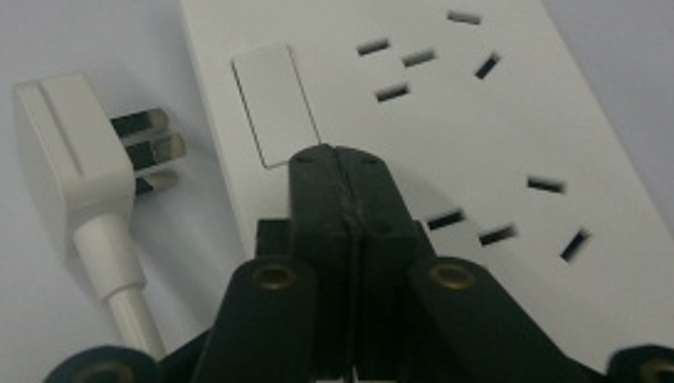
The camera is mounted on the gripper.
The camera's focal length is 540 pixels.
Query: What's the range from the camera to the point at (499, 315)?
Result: 6.7 cm
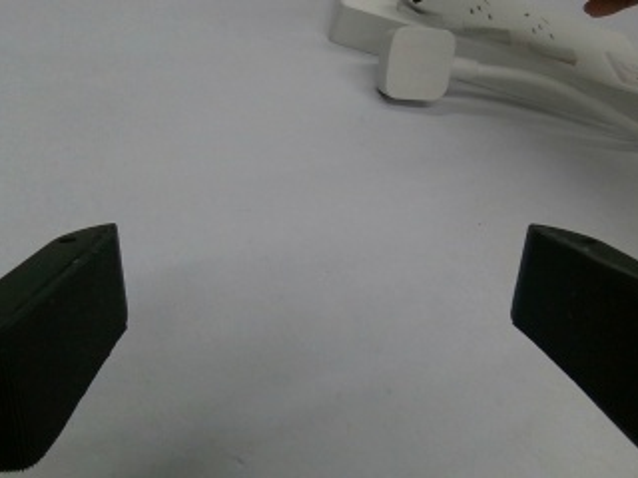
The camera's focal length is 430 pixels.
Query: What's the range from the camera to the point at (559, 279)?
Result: 9.2 cm
